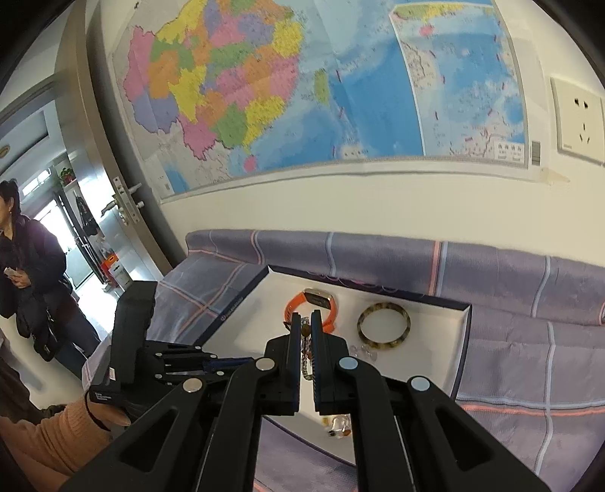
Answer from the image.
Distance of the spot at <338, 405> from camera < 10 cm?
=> Yes.
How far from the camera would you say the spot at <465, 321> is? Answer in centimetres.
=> 20 cm.
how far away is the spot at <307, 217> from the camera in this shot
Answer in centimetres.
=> 38 cm.
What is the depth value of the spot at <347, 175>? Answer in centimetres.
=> 29 cm.
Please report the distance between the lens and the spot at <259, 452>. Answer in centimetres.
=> 17 cm.
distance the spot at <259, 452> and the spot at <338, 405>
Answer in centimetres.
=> 18 cm.
